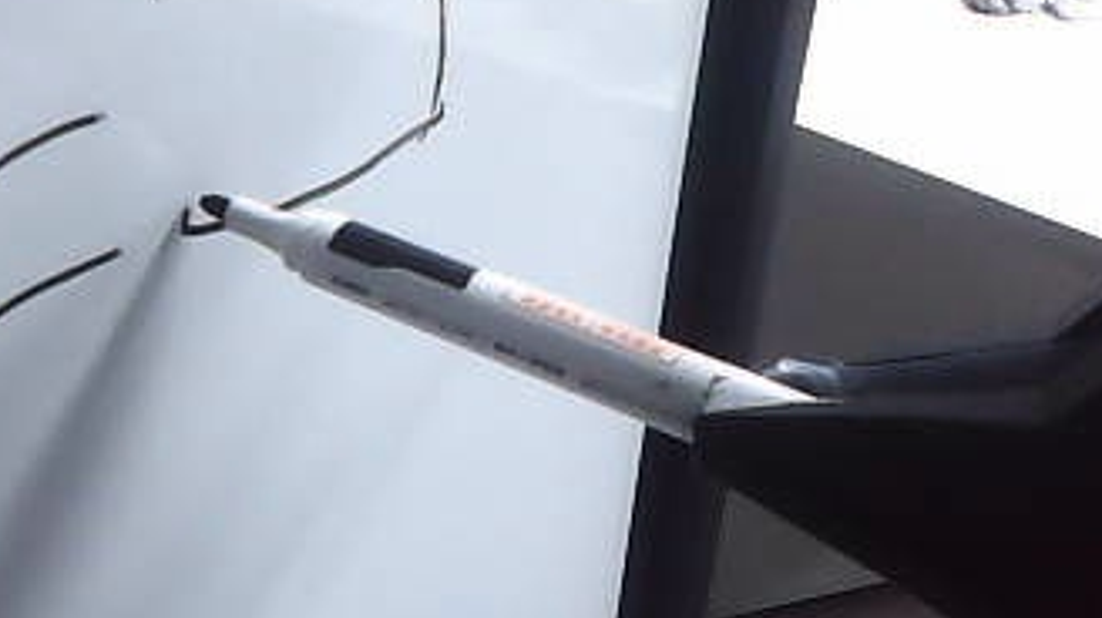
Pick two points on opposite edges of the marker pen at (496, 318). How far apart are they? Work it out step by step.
True size ~ 1.5 cm
Edges: (481, 359), (511, 280)
Apparent size = sqrt((511 - 481)**2 + (359 - 280)**2) = 85 px
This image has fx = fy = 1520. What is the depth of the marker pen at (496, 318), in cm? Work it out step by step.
Depth = focal length * true size / apparent size = 1520 * 1.5 / 85 = 26.8 cm
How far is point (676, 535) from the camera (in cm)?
52.9
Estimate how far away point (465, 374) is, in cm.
40.5
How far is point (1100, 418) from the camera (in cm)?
22.0
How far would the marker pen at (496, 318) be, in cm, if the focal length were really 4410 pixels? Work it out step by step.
Depth = focal length * true size / apparent size = 4410 * 1.5 / 85 = 77.8 cm
